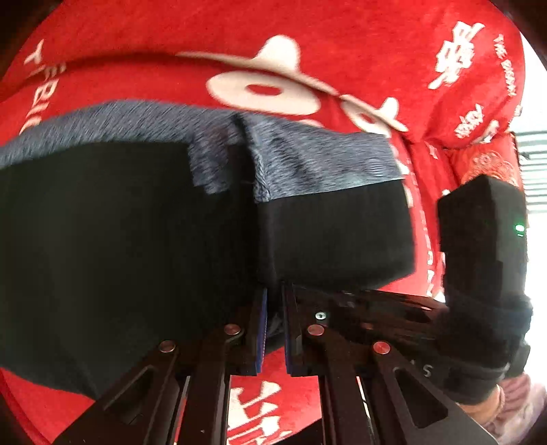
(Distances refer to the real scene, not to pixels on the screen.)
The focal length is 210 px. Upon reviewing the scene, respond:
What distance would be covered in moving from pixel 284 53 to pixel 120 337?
0.267 metres

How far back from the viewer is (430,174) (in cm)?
46.2

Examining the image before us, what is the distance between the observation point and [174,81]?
14.1cm

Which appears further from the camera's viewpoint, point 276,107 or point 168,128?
point 276,107

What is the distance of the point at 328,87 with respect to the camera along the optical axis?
0.206 metres

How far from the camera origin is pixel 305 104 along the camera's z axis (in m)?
0.214

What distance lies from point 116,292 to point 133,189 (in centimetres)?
6.9

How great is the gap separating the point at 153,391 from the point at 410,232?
279 millimetres

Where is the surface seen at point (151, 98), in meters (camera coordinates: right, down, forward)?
(-0.105, -0.116, 0.132)

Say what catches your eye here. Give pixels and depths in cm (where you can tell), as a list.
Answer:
- blue-grey patterned waistband (307,164): 17.4 cm
- red sofa cover (170,41)
- red patterned cushion (485,164)

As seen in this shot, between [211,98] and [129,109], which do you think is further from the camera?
[211,98]

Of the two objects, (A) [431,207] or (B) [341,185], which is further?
(A) [431,207]

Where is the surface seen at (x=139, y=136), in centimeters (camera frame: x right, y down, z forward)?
(-9.6, -7.0, 11.8)

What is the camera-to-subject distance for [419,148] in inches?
18.16

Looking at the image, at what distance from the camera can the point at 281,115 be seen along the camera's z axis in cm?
19.3

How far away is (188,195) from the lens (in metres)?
0.136

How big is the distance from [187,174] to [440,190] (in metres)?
0.653

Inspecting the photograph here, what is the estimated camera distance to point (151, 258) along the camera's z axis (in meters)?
0.121
